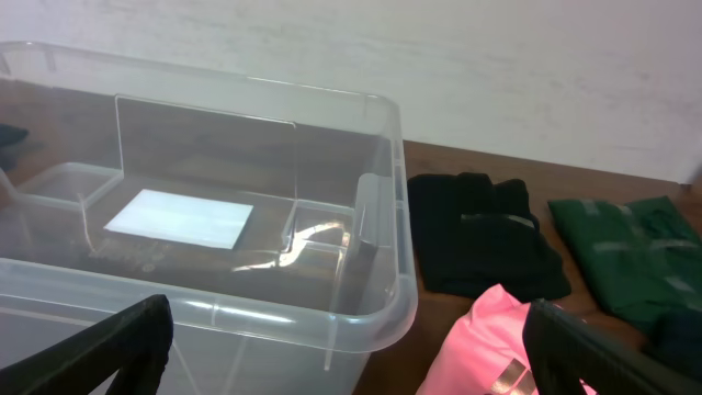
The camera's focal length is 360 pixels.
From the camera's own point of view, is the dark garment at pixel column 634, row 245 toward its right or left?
right
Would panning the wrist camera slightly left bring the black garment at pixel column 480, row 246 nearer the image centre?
no
